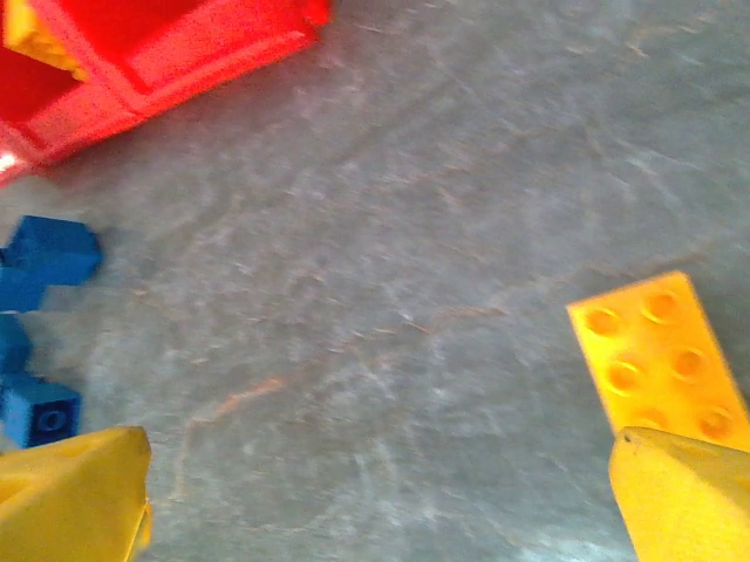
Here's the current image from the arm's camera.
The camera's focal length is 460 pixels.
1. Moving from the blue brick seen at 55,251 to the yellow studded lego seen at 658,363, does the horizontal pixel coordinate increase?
yes
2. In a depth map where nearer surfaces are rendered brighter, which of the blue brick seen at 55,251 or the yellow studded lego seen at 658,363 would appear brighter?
the yellow studded lego
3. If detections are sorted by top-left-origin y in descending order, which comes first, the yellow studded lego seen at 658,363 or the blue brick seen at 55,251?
the yellow studded lego
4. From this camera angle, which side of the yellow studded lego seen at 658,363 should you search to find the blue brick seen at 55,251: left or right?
left
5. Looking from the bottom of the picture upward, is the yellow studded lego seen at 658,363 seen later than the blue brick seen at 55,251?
no
